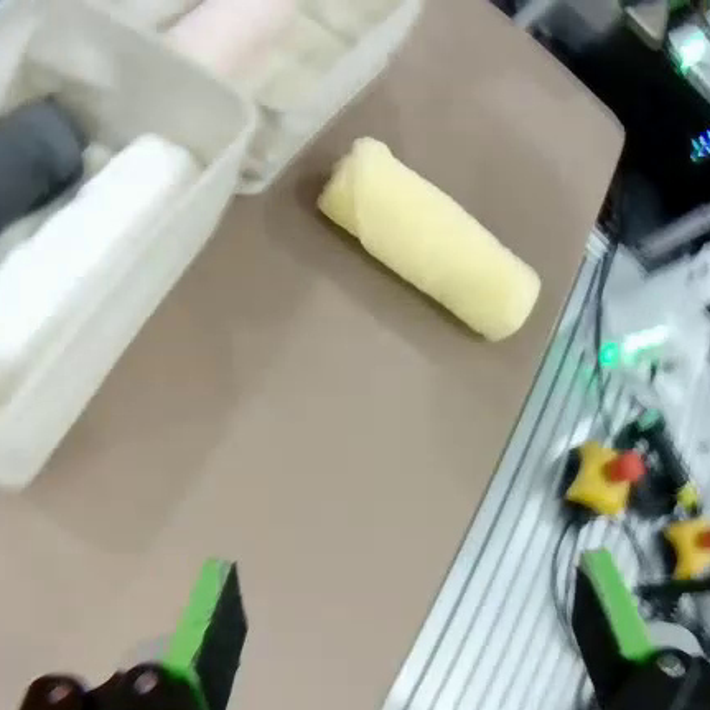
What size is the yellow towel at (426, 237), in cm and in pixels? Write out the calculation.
True size ≈ 21.3 cm
Edges: (336, 166), (527, 318)
Size in the image = √((527 − 336)² + (318 − 166)²) = 244 px
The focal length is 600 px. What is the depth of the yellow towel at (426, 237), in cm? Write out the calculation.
Depth = focal length × true size / size in the image = 600 × 21.3 / 244 = 52.4 cm
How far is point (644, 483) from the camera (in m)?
0.830
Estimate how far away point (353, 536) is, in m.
0.460
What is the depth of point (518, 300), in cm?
51.7
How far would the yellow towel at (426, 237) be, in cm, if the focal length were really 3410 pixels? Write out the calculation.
Depth = focal length × true size / size in the image = 3410 × 21.3 / 244 = 297.7 cm
